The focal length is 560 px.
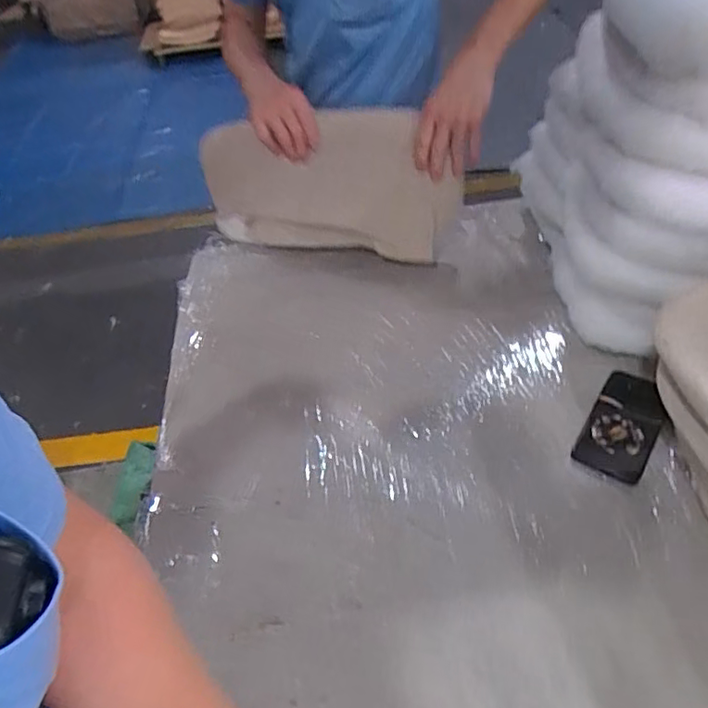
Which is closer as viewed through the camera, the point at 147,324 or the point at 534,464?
the point at 534,464

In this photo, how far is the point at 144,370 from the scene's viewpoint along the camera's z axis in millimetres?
2019

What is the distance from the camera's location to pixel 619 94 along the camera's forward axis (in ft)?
2.196

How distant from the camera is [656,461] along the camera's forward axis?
0.673m

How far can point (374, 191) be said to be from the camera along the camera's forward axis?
0.919 metres

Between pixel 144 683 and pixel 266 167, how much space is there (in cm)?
75.3

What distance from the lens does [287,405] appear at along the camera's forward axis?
789 millimetres

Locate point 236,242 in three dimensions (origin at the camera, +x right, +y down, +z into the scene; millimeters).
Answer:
(-224, -214, 1073)

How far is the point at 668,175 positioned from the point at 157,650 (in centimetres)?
66.2

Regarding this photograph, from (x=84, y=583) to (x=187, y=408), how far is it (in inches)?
18.02

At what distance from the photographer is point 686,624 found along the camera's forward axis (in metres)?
0.547

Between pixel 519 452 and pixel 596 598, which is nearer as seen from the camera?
pixel 596 598

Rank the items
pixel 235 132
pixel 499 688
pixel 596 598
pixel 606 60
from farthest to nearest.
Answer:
pixel 235 132 → pixel 606 60 → pixel 596 598 → pixel 499 688

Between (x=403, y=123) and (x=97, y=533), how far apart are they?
68.0 cm

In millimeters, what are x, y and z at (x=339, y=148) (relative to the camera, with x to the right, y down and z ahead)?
(-22, -319, 871)

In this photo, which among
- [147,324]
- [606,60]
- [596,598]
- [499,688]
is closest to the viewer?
[499,688]

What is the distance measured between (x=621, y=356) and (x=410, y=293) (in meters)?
0.343

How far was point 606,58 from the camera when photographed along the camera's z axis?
0.679m

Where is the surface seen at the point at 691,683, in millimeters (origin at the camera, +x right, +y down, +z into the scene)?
(309, 301, 513)

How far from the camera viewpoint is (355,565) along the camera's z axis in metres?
0.614

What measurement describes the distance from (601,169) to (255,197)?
0.551 meters

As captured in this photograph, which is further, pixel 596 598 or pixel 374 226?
pixel 374 226

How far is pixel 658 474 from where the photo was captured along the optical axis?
26.02 inches
